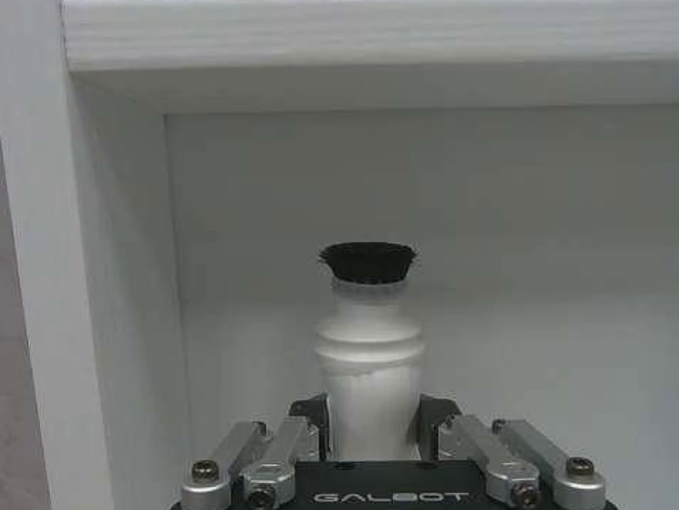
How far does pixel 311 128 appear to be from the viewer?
0.226 metres

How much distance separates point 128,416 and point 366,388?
0.077 meters

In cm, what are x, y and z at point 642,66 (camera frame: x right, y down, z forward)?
(8.3, -5.2, 15.3)

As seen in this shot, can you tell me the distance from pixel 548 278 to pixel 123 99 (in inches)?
7.06

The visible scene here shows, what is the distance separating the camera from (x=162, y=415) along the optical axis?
19.7 centimetres

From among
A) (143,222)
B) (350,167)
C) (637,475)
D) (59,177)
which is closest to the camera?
(59,177)

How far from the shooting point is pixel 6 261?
0.244 metres

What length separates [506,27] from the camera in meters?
0.142

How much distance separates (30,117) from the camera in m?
0.136

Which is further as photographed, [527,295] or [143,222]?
[527,295]

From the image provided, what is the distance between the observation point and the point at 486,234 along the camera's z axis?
0.772 feet

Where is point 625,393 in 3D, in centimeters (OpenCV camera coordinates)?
(13.0, 6.3, 24.6)

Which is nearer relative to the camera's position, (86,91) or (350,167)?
(86,91)

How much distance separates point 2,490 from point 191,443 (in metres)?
0.105

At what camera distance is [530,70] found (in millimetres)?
155

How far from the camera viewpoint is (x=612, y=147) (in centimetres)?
23.2

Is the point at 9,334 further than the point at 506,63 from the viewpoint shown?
Yes

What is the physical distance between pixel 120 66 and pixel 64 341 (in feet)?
0.233

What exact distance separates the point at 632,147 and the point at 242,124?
16.2 centimetres

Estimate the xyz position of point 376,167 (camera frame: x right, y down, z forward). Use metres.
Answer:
(0.015, -0.036, 0.230)

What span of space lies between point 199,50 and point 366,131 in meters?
0.098

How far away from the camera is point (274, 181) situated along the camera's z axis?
9.03 inches

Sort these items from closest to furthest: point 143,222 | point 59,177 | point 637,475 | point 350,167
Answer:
1. point 59,177
2. point 143,222
3. point 350,167
4. point 637,475
